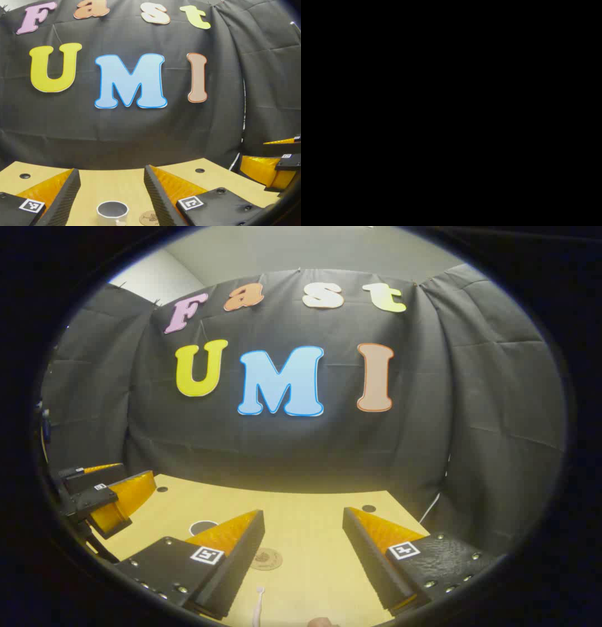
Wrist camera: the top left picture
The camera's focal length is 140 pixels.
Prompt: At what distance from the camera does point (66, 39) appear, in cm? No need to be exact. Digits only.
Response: 50

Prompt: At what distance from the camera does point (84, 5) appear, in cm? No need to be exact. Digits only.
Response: 49

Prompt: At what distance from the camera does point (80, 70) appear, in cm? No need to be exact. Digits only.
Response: 55

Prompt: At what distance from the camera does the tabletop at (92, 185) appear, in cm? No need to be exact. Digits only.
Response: 45

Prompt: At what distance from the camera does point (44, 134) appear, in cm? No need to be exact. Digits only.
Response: 52

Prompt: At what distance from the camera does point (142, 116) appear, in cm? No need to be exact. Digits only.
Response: 64

